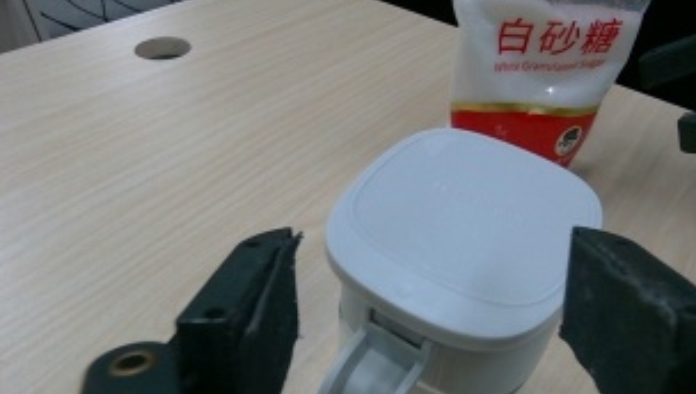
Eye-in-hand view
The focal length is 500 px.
- Given 80 cm, is the point at (303, 134) nearer the camera than that?
a) No
b) Yes
- b) Yes
- So which is further, the point at (681, 372) or the bag at (557, 56)?
a) the point at (681, 372)
b) the bag at (557, 56)
- b) the bag at (557, 56)
- Compare the depth of the point at (264, 328) and the point at (356, 312); which is closer to the camera?
a) the point at (264, 328)
b) the point at (356, 312)
- a) the point at (264, 328)
- Does the point at (49, 209) lie farther from the camera than the point at (564, 191)?
a) Yes
b) No
- a) Yes
- The container at (459, 250): more than 30 cm from the lens or not?
a) Yes
b) No
- b) No
- Checking: how far is the point at (562, 223) from my camera right now?
a) 15.8 cm
b) 10.3 cm
c) 6.6 cm
- a) 15.8 cm
